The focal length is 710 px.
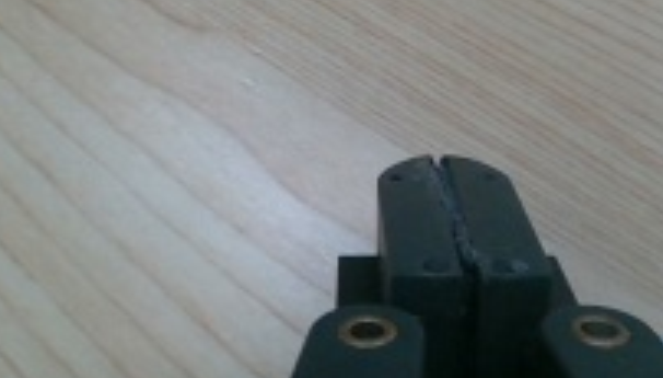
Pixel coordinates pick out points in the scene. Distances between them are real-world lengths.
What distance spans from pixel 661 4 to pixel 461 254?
3.72 inches

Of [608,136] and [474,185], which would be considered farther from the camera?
[608,136]

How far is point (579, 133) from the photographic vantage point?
0.132 m

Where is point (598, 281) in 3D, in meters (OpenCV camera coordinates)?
(0.045, 0.016, 0.118)

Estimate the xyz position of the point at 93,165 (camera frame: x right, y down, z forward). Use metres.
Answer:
(-0.045, -0.004, 0.138)

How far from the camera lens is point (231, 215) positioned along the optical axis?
130mm

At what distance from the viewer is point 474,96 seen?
138mm

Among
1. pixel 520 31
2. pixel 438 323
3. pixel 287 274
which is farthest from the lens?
pixel 520 31

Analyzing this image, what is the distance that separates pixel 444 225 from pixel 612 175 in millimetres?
55

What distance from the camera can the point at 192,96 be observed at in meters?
0.144

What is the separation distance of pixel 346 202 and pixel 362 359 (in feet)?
0.208

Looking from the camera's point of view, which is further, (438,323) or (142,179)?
(142,179)

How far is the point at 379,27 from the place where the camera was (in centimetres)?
14.8

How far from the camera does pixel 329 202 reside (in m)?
0.130

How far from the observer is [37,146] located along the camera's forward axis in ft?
0.465

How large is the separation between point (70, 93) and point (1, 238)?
0.106 feet

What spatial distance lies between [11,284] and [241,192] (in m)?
0.043

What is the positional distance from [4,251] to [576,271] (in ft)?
0.331

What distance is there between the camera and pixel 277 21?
15.1cm

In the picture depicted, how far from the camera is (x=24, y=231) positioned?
0.436ft

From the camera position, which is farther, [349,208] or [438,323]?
[349,208]

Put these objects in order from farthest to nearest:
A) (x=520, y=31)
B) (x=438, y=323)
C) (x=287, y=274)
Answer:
(x=520, y=31) → (x=287, y=274) → (x=438, y=323)

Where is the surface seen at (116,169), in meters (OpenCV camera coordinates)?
(-0.040, -0.004, 0.137)
